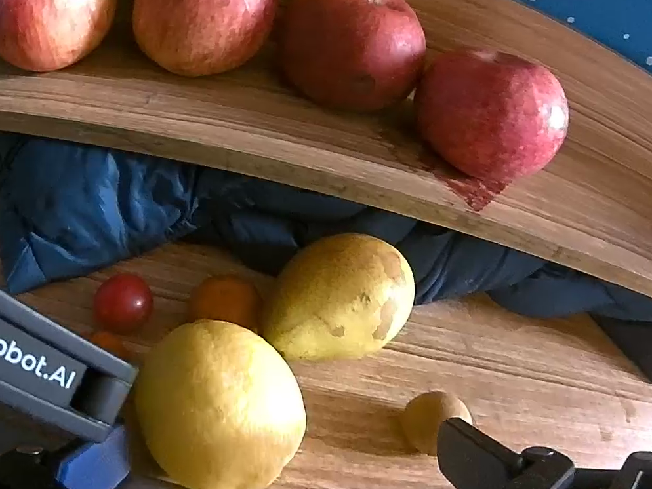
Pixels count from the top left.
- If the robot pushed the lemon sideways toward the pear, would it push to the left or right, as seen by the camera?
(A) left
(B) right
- B
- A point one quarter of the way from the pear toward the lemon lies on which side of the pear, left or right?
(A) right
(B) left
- B
